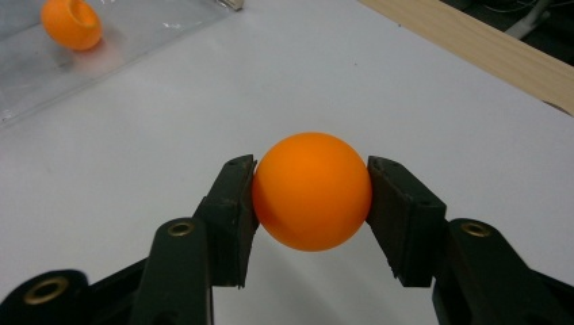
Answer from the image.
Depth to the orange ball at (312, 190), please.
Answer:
approx. 75 millimeters
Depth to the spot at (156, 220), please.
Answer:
approx. 178 millimeters
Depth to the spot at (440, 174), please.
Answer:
approx. 192 millimeters
